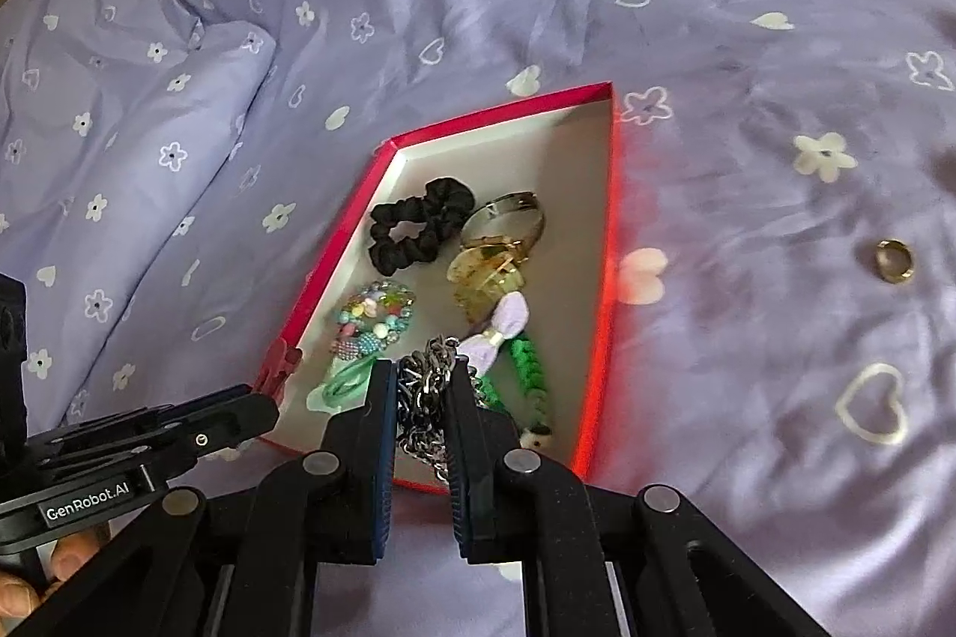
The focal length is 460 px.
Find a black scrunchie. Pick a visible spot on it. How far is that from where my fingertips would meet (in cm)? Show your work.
Where the fingertips would meet: pixel (417, 381), depth: about 12.9 cm
Black scrunchie: pixel (448, 201), depth: about 32.2 cm
Ahead = object depth - fingertip depth = 32.2 - 12.9 = 19.3 cm
Right of the fingertips: about 2.3 cm
Down from the fingertips: about -7.3 cm
Total distance = sqrt(ahead^2 + right^2 + down^2) = sqrt(19.3^2 + 2.3^2 + (-7.3)^2) = 20.8 cm
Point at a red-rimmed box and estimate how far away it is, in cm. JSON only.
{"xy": [552, 144], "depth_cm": 32.7}
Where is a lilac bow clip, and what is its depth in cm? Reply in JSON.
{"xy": [510, 316], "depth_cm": 21.2}
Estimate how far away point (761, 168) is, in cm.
20.8
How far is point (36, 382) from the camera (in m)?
0.47
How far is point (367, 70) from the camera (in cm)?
56.8
